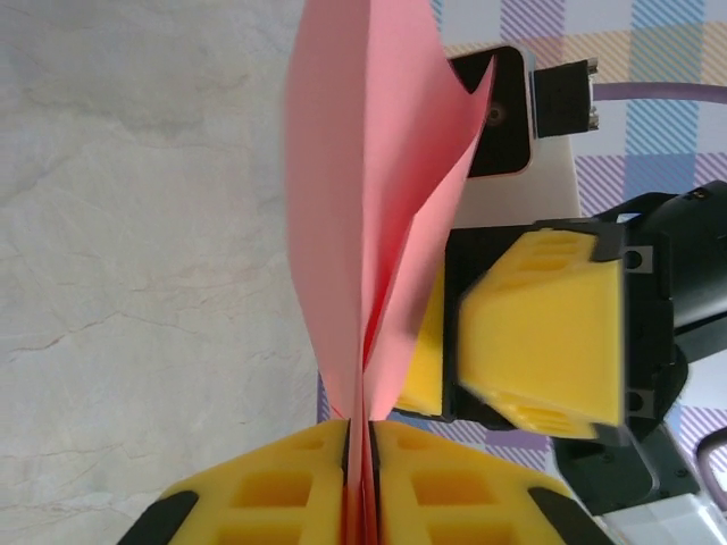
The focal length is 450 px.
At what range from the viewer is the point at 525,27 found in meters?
0.638

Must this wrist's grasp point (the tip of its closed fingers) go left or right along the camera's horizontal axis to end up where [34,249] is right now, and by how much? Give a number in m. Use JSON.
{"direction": "left", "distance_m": 0.164}

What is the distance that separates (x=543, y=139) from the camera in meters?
0.159

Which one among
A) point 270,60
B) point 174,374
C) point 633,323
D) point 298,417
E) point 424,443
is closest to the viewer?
point 424,443

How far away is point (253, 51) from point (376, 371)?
0.437 m

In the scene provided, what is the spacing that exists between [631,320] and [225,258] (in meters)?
0.338

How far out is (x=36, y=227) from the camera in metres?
0.225

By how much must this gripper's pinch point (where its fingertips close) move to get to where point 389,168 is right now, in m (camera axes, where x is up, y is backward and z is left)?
(0.058, -0.002, -0.006)

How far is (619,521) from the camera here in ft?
0.766

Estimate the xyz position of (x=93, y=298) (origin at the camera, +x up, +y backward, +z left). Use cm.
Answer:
(-1.4, -26.2, 15.6)

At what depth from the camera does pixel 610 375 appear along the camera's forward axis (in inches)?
3.43

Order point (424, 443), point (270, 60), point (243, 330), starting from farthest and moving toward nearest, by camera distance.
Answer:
point (270, 60) → point (243, 330) → point (424, 443)

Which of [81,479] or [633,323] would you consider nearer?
[633,323]

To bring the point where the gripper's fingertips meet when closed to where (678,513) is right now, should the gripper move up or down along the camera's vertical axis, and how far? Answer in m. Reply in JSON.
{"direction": "down", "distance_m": 0.090}

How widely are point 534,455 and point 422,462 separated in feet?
2.096

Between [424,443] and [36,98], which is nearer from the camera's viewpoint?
[424,443]

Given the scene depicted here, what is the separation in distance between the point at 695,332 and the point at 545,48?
1.872ft

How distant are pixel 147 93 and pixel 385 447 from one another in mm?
307

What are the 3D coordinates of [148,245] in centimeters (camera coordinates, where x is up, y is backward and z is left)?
(1.9, -30.5, 14.4)

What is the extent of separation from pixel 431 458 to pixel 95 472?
0.276 m

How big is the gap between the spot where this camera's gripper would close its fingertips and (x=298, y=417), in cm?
54.0

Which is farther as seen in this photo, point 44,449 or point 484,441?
point 484,441

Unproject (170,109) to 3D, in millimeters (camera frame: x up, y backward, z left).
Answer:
(120, -323, 135)

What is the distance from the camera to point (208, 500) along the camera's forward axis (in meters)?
0.060

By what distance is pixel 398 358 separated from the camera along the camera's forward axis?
104 millimetres

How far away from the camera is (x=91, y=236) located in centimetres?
25.8

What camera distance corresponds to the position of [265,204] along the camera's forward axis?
18.99 inches
